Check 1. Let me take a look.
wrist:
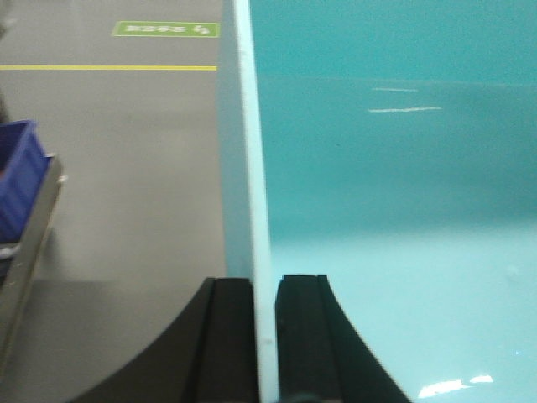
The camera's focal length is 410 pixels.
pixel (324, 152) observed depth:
23.2 centimeters
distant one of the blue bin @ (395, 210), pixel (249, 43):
The blue bin @ (395, 210)
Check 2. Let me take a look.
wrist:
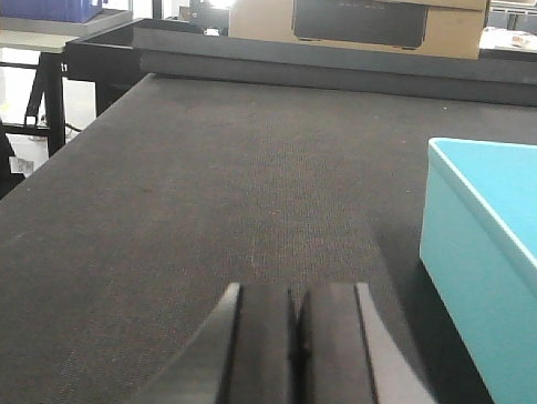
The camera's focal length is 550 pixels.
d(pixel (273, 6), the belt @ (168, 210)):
62.8 centimeters
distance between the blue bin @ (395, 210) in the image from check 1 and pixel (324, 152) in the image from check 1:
4.9 centimeters
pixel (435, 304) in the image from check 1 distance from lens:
21.5 centimeters
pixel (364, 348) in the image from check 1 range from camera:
8.4 centimeters
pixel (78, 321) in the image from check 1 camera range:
105.3 centimeters
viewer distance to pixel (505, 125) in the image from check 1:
25.3 centimeters
